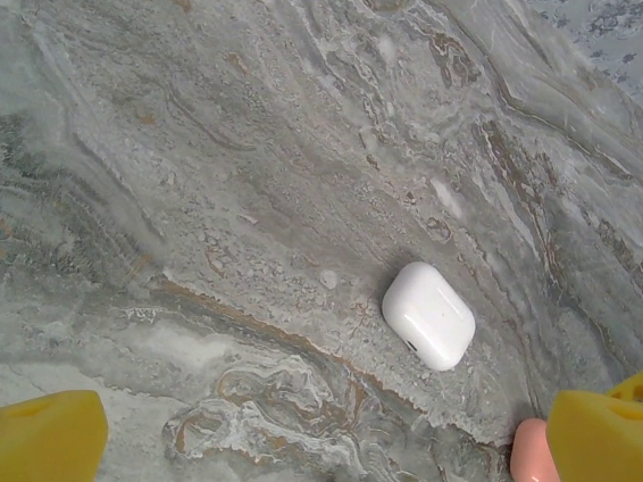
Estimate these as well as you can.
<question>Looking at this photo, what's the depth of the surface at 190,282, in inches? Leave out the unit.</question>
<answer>7.9</answer>
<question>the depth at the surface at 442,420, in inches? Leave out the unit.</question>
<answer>10.1</answer>
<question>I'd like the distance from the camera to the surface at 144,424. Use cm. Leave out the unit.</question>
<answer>17.8</answer>
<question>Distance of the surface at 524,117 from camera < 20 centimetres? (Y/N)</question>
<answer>N</answer>
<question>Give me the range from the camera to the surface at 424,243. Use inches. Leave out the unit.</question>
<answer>11.1</answer>
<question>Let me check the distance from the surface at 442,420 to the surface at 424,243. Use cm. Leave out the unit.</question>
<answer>10.6</answer>
